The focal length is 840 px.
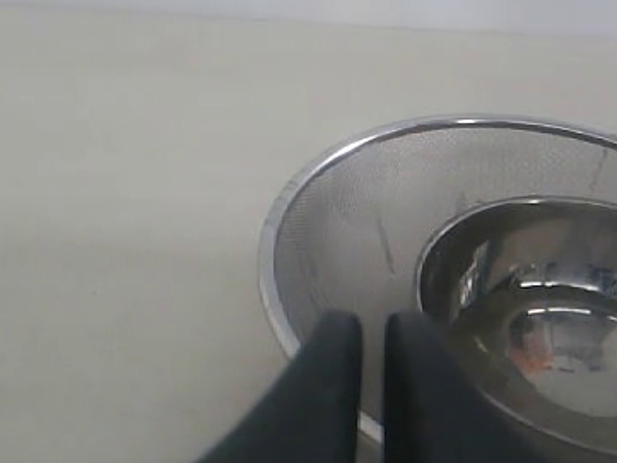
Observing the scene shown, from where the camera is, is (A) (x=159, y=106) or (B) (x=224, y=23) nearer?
(A) (x=159, y=106)

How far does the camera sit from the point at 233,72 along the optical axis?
598 millimetres

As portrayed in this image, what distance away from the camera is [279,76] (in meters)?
0.60

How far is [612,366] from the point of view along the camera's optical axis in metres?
0.32

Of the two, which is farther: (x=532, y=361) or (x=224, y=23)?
(x=224, y=23)

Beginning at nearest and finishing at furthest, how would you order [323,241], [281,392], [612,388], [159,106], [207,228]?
[281,392] → [612,388] → [323,241] → [207,228] → [159,106]

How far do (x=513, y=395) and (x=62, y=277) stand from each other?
222mm

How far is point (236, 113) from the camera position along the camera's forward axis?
550 mm

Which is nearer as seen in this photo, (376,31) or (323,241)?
(323,241)

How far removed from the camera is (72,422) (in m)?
0.34

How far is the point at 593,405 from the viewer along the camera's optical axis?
0.30m

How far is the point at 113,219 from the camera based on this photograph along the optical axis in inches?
17.78

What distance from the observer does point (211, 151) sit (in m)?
0.51

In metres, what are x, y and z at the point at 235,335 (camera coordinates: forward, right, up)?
(0.384, -0.032, -0.046)

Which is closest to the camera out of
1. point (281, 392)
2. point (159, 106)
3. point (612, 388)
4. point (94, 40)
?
point (281, 392)

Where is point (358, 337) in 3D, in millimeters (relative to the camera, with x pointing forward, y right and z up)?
(106, 6, -13)

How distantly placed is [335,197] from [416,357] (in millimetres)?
262

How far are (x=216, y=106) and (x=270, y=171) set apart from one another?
0.286ft

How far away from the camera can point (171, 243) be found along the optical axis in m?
0.44

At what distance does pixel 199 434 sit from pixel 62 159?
22.0 centimetres

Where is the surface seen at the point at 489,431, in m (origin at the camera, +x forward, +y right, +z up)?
(0.084, 0.018, -0.020)

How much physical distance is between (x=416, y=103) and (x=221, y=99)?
13.3 cm

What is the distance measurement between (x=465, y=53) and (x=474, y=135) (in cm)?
27.1
